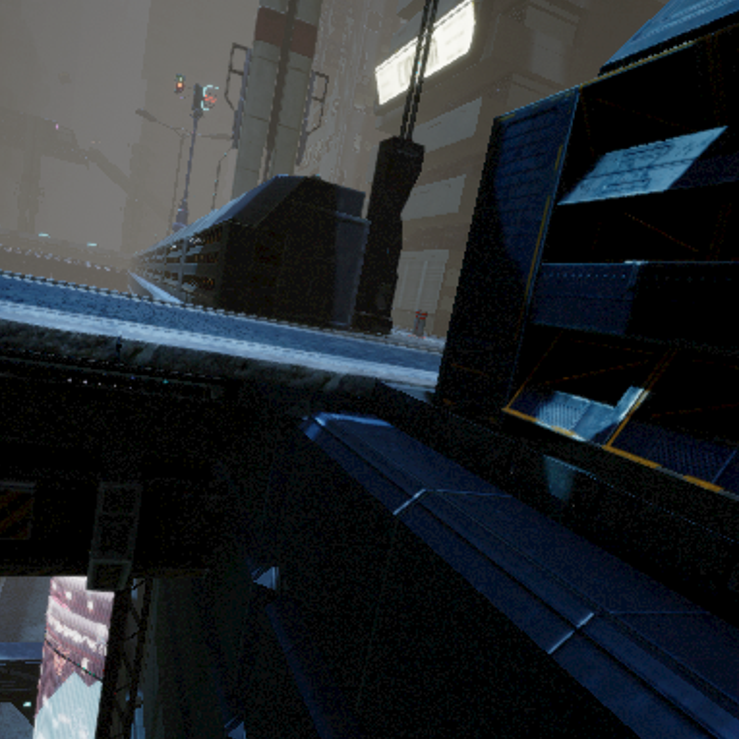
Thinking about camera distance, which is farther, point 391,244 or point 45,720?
point 45,720

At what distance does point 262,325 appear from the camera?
6.33 meters

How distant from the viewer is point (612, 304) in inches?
71.3

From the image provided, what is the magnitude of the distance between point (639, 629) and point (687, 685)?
0.18m

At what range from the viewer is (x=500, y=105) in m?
26.1

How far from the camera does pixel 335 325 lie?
929cm

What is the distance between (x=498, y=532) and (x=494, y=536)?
0.14 feet

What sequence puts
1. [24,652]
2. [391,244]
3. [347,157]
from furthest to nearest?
[347,157]
[24,652]
[391,244]

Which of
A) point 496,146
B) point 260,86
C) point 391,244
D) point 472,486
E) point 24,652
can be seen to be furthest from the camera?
point 260,86

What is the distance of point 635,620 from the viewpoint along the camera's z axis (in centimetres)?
122

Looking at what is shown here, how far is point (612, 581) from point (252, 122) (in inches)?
965

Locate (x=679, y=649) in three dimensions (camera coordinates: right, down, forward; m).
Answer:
(0.58, 0.53, 1.13)

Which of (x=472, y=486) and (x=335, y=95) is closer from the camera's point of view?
(x=472, y=486)

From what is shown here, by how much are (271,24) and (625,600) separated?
84.3 ft

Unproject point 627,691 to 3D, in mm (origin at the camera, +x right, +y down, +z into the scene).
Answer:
(452, 565, 1042)

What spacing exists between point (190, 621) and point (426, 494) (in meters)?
3.81

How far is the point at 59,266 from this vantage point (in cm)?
5245

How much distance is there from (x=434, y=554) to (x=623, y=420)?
65 centimetres

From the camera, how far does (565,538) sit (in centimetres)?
168

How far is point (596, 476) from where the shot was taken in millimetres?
1762

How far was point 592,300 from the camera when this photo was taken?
1887mm

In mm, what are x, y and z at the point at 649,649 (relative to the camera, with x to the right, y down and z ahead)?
(514, 516, 1102)

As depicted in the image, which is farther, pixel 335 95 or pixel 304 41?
pixel 335 95
